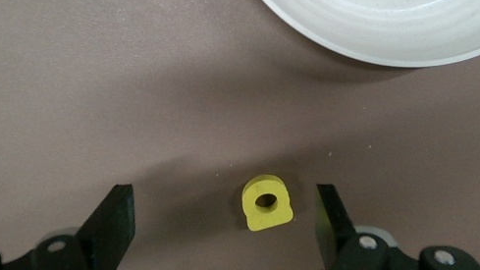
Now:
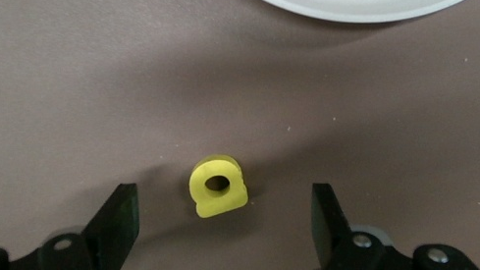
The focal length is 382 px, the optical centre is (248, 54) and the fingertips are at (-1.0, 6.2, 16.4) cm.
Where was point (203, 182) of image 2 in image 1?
[254, 199]
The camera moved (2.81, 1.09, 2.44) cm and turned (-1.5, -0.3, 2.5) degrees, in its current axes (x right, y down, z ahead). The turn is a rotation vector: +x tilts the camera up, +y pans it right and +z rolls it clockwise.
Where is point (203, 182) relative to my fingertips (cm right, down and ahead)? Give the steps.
Same point in image 1: (254, 199)
Lens distortion: small
With the camera's turn undone = (254, 199) rotated by (1.5, 0.3, -2.5) degrees = (262, 187)
Shift in x = 262 - 203 = 59 px
Pixels from centre = 262 - 248 = 14 px
Depth = (focal length * move right - pixels from centre * move ahead) / shift = (382 * 2.81 - 14 * 2.44) / 59 = (1073.42 - 34.16) / 59 = 1039.26 / 59 = 17.6 cm
Right of the camera = (x - centre x) * depth / focal length = (203 - 248) * 17.6 / 382 = -2.1 cm
Down from the camera = (y - centre y) * depth / focal length = (182 - 54) * 17.6 / 382 = 5.9 cm
From the fingertips = (right, down, depth) - fingertips = (-2.1, 5.9, 17.6) - (-1.0, 6.2, 16.4) = (-1.1, -0.3, 1.2) cm
Between the fingers? maybe
